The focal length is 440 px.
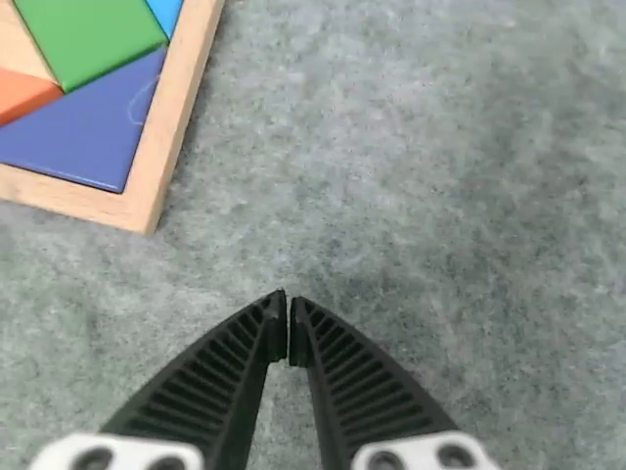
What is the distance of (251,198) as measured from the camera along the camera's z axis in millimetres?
143

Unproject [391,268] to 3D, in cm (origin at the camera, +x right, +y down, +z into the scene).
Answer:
(2.7, 1.2, 14.0)

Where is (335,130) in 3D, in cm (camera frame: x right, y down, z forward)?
(0.9, -3.3, 14.7)

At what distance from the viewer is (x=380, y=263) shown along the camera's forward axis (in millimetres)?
140

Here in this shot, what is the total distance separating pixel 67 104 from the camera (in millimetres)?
133

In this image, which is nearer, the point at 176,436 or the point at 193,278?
the point at 176,436

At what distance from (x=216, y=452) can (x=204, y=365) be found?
0.022 meters

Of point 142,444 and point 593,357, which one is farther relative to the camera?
point 593,357

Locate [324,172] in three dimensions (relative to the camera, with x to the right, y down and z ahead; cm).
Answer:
(0.5, -1.9, 14.5)

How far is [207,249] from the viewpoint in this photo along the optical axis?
14.0 cm

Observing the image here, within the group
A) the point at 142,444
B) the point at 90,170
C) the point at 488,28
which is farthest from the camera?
the point at 488,28

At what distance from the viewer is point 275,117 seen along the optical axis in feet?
0.481

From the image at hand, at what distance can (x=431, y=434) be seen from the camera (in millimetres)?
78

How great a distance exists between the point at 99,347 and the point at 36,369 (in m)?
0.019

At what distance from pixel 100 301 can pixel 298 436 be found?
0.238 feet

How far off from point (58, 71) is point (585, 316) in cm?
17.8

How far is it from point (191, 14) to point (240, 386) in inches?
4.46

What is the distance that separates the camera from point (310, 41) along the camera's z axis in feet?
0.490

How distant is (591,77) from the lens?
149mm

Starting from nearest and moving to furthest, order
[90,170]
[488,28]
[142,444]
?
[142,444] → [90,170] → [488,28]

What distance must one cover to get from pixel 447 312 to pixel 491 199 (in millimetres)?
39

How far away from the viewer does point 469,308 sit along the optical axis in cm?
13.9
